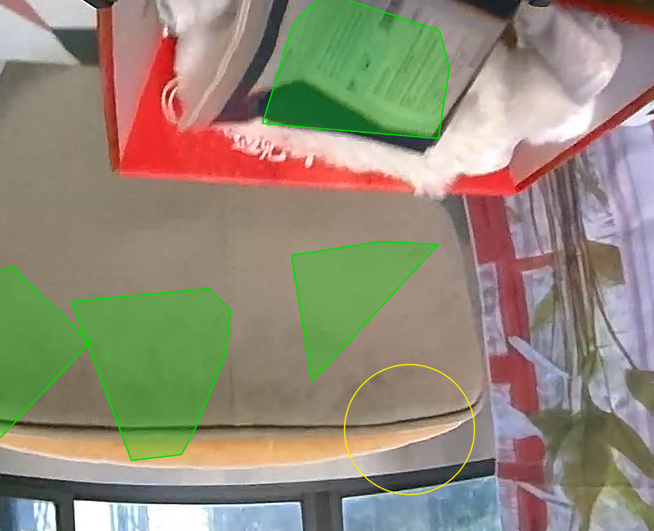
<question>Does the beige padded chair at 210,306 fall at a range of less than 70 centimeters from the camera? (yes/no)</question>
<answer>Yes.</answer>
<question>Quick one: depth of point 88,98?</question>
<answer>46.6 centimeters.</answer>
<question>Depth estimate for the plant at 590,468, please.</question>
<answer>71.9 centimeters.</answer>
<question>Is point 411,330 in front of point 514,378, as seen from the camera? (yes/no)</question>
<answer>Yes.</answer>
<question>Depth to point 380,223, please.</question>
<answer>48.6 centimeters.</answer>
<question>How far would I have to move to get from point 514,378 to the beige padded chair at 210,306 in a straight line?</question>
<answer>61.7 centimeters.</answer>
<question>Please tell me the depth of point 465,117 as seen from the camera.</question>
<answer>36.6 centimeters.</answer>
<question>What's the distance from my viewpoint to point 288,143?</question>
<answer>39.7 centimeters.</answer>
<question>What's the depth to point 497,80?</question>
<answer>35.3 centimeters.</answer>
